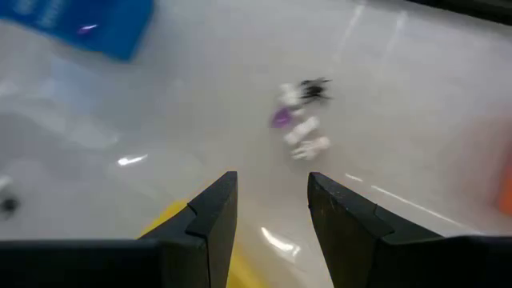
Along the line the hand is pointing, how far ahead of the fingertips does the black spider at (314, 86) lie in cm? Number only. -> 17.0
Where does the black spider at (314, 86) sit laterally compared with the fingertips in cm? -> right 4.8
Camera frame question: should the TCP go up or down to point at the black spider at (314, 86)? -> up
